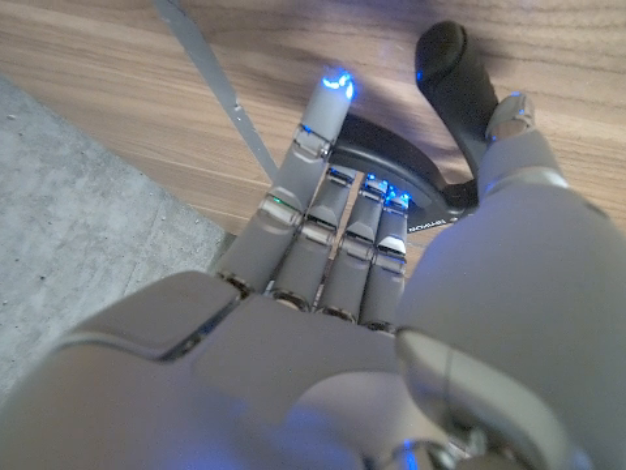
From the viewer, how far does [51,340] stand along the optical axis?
15.74 inches

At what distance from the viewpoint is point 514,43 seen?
10.8 cm

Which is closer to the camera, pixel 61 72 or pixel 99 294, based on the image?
pixel 61 72

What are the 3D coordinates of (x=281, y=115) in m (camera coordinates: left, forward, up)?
(0.020, 0.211, 0.077)

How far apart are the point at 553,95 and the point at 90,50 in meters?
0.275

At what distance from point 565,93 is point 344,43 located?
0.104 meters

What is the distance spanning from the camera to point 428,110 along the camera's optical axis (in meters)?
0.156

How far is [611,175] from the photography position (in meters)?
0.149

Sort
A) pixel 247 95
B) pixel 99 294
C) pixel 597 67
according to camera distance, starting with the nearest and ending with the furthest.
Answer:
pixel 597 67, pixel 247 95, pixel 99 294

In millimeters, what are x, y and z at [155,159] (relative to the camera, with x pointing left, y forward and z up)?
(180, 381, 81)

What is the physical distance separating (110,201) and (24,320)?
0.489 feet

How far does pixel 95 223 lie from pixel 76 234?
0.082 ft

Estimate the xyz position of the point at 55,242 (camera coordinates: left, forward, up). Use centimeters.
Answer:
(28.3, 37.9, -0.9)

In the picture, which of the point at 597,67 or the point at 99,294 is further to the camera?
the point at 99,294

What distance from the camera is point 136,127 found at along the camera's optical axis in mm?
309

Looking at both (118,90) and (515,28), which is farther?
(118,90)

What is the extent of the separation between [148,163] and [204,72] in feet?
0.813

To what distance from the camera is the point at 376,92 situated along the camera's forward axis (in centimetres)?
15.8

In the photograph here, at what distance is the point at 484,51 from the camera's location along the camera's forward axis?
115 mm

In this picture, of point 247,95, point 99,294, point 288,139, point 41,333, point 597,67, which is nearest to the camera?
point 597,67

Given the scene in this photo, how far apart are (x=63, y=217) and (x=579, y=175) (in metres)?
0.497

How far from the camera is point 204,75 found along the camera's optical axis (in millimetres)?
200

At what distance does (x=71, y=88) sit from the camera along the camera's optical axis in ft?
0.914
